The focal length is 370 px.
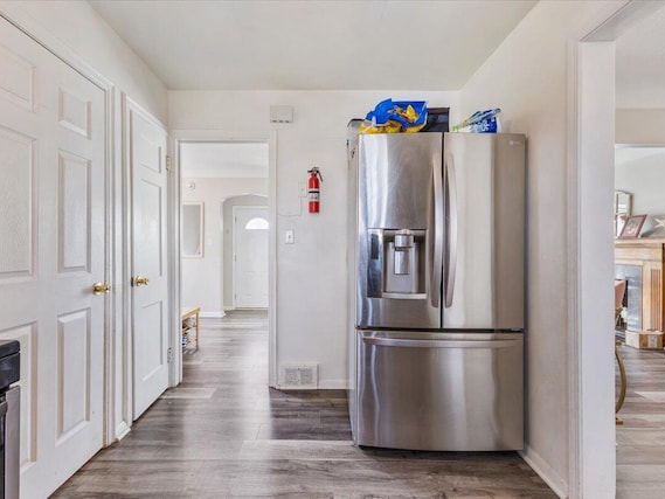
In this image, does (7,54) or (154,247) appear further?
(154,247)

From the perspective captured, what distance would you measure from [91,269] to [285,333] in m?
1.51

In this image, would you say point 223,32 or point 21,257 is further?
point 223,32

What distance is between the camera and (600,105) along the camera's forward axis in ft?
5.42

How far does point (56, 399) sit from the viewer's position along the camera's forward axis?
1.67 m

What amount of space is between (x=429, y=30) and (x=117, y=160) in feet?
6.52

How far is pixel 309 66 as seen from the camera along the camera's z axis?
2.61 meters

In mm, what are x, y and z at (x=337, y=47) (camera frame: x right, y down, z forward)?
(26, -1275, 2361)

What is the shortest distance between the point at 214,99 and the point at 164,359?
2.10 m

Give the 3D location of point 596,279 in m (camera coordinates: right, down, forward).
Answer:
(1.12, 0.13, 1.65)

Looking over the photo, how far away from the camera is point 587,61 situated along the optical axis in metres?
1.65

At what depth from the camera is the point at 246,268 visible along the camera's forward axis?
293 inches

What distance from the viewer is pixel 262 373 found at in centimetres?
337

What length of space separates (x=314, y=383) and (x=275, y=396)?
337mm

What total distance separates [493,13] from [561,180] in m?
1.00

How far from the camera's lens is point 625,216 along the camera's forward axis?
5.11m

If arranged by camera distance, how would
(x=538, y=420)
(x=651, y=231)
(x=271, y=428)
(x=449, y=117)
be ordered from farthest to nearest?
(x=651, y=231)
(x=449, y=117)
(x=271, y=428)
(x=538, y=420)

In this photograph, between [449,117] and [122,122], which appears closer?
[122,122]

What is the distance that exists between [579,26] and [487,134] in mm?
554

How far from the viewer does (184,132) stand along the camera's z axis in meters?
2.98

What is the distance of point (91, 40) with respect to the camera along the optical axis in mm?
1941

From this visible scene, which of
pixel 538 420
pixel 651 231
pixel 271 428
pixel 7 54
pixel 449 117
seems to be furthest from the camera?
pixel 651 231

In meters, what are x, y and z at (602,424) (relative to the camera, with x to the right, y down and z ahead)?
(1.14, 0.75, 1.64)
